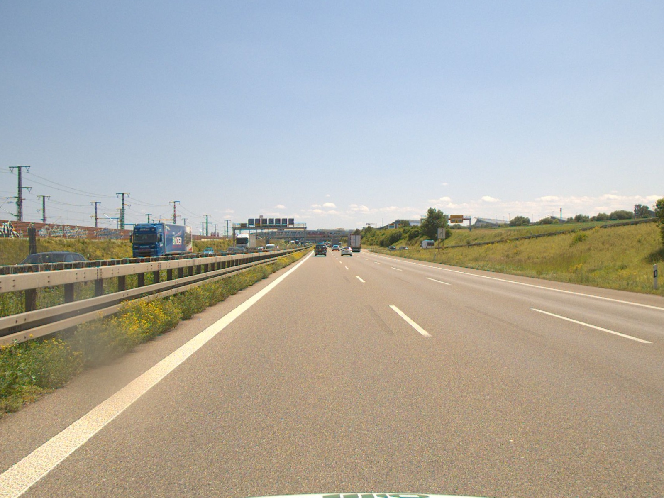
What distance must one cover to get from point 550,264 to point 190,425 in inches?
1794

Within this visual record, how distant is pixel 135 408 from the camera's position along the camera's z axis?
634 cm

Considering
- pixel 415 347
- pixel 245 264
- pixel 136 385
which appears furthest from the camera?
pixel 245 264

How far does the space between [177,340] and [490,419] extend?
247 inches

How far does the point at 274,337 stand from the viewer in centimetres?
1135

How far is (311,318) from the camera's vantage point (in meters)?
14.4

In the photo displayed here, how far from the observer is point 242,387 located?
7.29 meters

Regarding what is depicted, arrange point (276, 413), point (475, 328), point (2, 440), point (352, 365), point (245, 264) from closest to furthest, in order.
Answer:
point (2, 440) → point (276, 413) → point (352, 365) → point (475, 328) → point (245, 264)

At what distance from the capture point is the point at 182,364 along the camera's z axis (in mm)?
8669

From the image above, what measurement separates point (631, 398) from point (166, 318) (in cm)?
747

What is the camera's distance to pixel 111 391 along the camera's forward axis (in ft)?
23.2

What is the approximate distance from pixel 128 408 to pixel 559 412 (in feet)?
13.2

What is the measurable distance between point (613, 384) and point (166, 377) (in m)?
5.18

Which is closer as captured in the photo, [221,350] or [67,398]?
[67,398]

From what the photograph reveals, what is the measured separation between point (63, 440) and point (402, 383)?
3.67 meters

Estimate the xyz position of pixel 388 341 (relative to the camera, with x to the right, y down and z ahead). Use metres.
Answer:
(0.93, 1.45, 10.97)

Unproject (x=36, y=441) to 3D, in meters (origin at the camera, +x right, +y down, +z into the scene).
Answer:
(-2.31, 1.43, 5.27)

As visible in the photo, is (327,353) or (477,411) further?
(327,353)

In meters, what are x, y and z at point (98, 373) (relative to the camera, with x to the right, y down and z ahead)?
(-2.81, 1.43, 8.12)

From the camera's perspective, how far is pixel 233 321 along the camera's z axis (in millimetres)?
13764

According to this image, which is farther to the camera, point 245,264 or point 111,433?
point 245,264

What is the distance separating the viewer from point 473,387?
744 cm

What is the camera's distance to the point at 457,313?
51.6 ft
